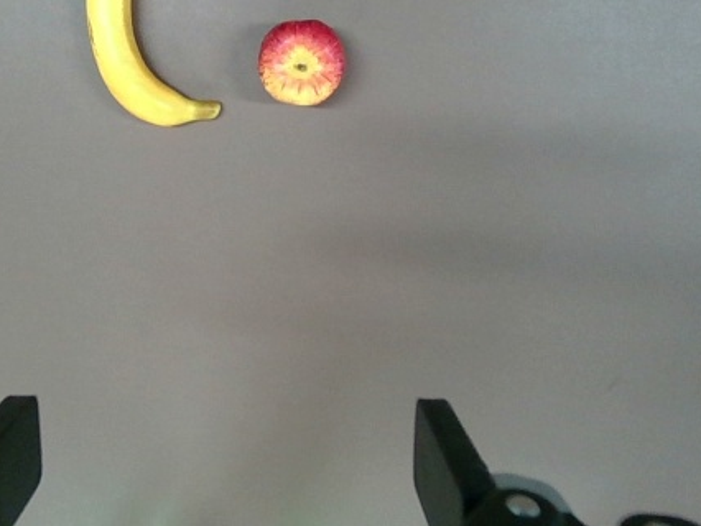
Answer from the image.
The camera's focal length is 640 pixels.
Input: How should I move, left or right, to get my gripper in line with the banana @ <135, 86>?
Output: Left.
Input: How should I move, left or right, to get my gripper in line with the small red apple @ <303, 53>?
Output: Right.
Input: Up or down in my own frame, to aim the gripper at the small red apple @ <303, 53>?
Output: Up.
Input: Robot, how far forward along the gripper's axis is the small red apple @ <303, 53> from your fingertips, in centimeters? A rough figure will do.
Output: 37 cm.
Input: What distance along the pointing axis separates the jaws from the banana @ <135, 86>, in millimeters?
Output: 410 mm.
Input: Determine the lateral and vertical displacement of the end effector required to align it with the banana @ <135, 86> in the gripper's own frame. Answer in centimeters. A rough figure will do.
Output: 11 cm left, 12 cm up.
